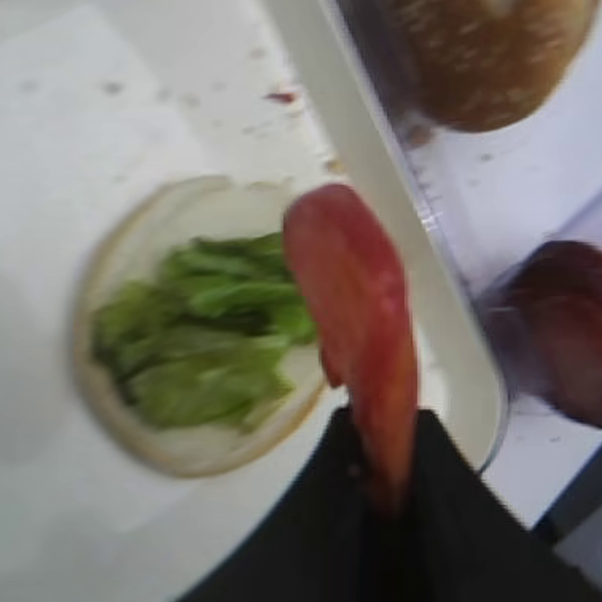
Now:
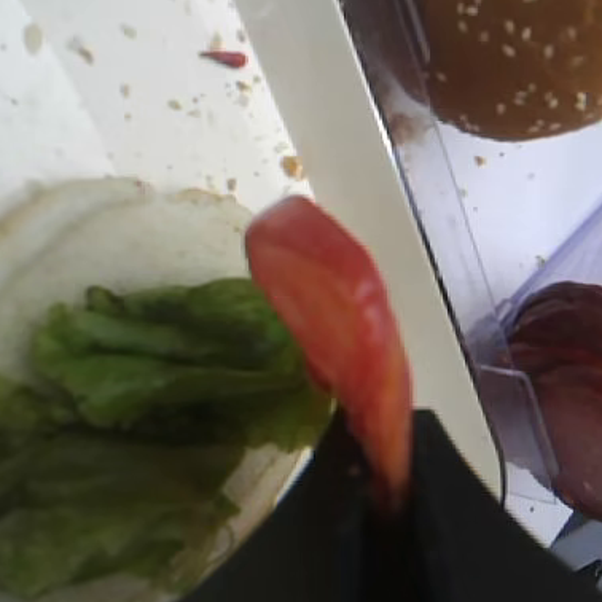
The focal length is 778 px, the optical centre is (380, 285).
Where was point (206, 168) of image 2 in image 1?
[269, 168]
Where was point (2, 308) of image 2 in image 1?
[145, 251]
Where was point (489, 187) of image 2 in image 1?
[496, 178]
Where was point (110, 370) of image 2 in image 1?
[206, 284]
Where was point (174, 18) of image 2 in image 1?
[244, 74]
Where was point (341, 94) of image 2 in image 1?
[356, 113]
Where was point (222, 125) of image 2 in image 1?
[279, 140]
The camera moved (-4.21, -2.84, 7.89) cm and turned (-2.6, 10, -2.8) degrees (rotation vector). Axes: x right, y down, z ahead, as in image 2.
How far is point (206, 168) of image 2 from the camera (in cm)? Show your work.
In image 1: (269, 168)
Lens distortion: small
With the camera's turn undone = (269, 168) rotated by (2.6, -10, 2.8) degrees = (131, 117)
Parallax in x = 131 − 206 = -75 px
Pixels from centre = 131 − 380 = -249 px
Depth = (focal length × move right − pixels from centre × move ahead) / parallax = (778 × (-4.21) − (-249) × 7.89) / (-75) = (-3275.38 − (-1964.61)) / (-75) = -1310.77 / (-75) = 17.5 cm
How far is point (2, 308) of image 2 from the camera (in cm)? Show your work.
In image 1: (145, 251)
Lens distortion: small
With the camera's turn undone = (145, 251) rotated by (2.6, -10, 2.8) degrees = (-11, 196)
Parallax in y = 196 − 308 = -112 px
Pixels from centre = 196 − 285 = -89 px
Depth = (focal length × move down − pixels from centre × move ahead) / parallax = (778 × (-2.84) − (-89) × 7.89) / (-112) = (-2209.52 − (-702.21)) / (-112) = -1507.31 / (-112) = 13.5 cm
